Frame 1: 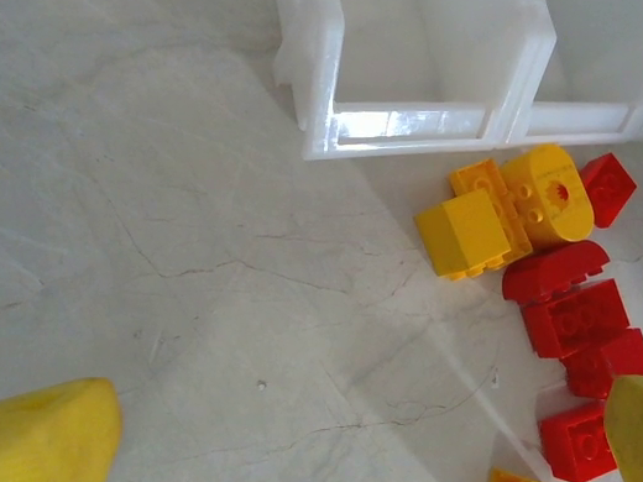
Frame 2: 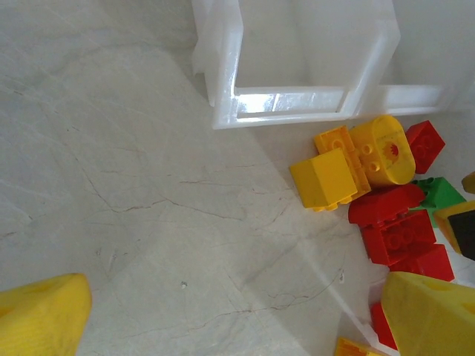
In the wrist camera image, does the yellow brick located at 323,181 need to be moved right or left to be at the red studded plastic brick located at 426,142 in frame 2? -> right
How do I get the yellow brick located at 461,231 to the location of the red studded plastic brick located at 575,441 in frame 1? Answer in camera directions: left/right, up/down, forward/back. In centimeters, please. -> right by 6.5 cm, down by 11.7 cm, forward by 0.8 cm
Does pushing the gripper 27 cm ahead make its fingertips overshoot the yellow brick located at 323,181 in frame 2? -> yes
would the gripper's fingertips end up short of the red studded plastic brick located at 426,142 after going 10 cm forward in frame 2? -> yes
